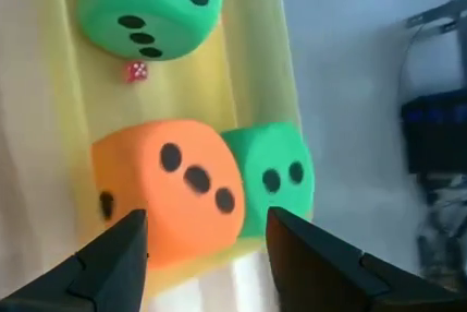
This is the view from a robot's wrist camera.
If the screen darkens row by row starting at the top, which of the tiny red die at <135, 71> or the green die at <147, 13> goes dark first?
the green die
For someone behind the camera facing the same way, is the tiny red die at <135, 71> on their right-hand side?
no
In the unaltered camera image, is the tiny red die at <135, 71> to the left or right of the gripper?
left
